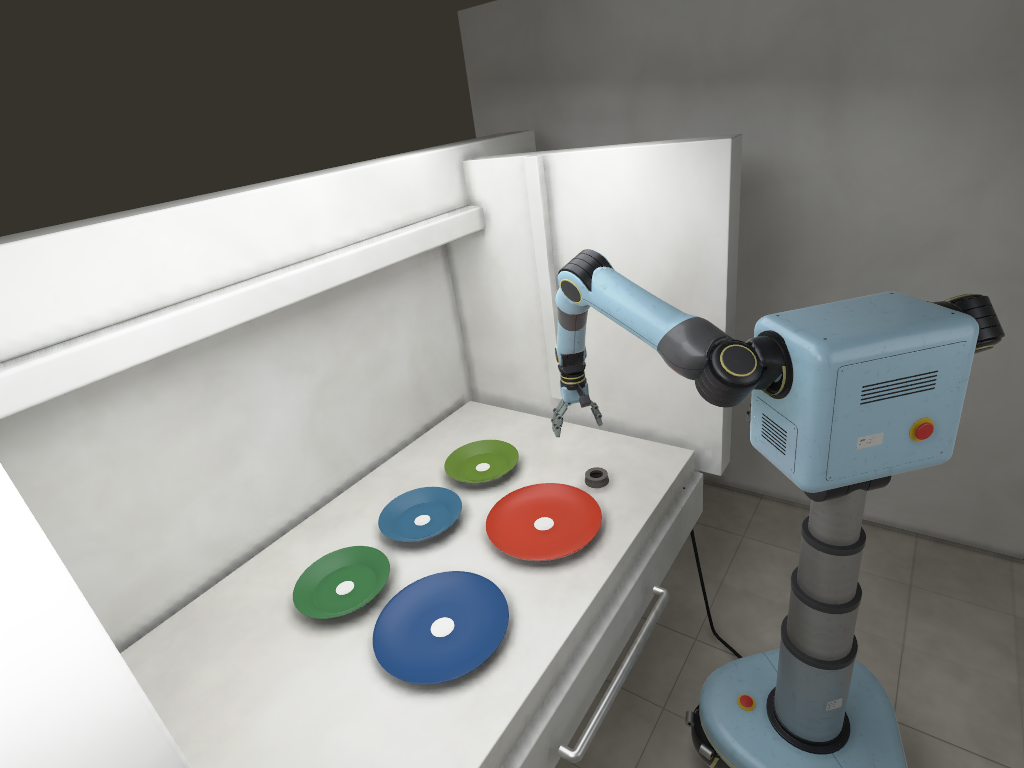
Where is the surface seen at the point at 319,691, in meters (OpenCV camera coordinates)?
(-0.419, 0.669, 1.248)

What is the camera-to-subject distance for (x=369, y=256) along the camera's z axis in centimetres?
163.4

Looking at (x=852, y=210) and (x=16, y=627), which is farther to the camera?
(x=852, y=210)

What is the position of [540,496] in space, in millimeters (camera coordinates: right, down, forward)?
(86, 341, 1741)

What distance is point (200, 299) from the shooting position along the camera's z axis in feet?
4.29

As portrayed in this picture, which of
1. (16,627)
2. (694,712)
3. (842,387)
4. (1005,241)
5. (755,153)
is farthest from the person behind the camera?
(755,153)

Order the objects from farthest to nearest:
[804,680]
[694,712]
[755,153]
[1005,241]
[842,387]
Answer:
[755,153] → [1005,241] → [694,712] → [804,680] → [842,387]

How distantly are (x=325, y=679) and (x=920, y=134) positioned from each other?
2302 millimetres

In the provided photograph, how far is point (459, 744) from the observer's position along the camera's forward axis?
3.617ft

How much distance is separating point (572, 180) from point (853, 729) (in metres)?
1.69

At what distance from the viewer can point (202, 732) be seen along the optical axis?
1198 mm

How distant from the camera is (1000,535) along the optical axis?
2189 mm

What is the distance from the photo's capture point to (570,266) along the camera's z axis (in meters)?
1.15

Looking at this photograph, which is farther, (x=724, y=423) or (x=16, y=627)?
(x=724, y=423)

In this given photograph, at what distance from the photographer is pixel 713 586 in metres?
2.26

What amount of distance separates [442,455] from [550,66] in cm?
167.8

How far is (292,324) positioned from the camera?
1704 millimetres

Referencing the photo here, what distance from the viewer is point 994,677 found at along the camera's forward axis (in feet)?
5.90

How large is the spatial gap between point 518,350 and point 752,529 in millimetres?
1322

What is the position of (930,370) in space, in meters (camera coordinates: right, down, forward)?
(0.710, -0.023, 0.974)

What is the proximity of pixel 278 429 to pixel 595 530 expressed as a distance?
97.7 centimetres

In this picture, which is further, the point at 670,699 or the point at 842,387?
the point at 670,699

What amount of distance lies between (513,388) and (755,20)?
1.53m
